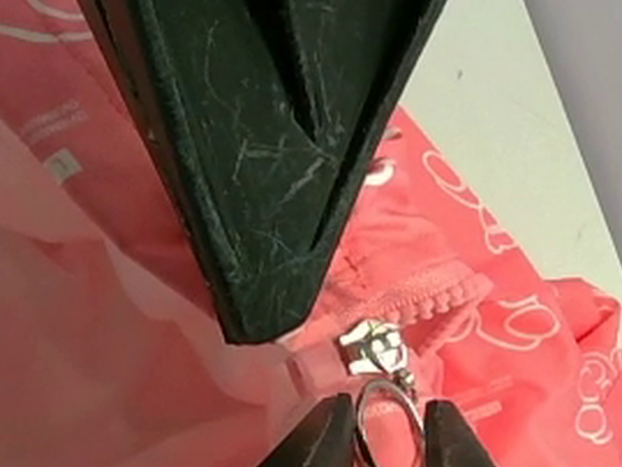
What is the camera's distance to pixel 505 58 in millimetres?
709

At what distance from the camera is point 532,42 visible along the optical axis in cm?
76.3

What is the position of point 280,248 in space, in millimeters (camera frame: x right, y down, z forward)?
(-5, 3, 149)

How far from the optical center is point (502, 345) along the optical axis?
40.3cm

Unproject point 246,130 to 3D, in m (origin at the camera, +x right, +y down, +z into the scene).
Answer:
(-0.010, -0.016, 0.144)

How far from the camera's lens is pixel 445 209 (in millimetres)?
432

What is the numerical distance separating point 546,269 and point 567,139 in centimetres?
15.8

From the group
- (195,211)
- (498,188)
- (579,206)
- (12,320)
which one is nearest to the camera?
(195,211)

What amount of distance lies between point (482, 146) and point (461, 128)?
26 millimetres

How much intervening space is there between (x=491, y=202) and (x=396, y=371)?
468 millimetres

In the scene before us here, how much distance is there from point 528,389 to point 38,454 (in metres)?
0.206

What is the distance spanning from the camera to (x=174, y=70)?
0.448ft

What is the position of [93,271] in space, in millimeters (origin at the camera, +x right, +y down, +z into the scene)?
(-77, 14, 337)

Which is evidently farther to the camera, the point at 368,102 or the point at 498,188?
the point at 498,188

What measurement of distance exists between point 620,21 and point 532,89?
0.308 feet

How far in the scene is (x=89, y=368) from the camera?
32.5 centimetres

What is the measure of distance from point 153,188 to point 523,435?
0.244 m

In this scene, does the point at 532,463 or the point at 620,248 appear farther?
the point at 620,248

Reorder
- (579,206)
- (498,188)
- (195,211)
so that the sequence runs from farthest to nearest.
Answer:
(579,206), (498,188), (195,211)

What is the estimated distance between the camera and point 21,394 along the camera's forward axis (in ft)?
0.997

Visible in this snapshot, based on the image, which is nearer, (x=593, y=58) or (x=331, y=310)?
(x=331, y=310)

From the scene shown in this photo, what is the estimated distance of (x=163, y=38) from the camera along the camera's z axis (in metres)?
0.135

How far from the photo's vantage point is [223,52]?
0.461ft
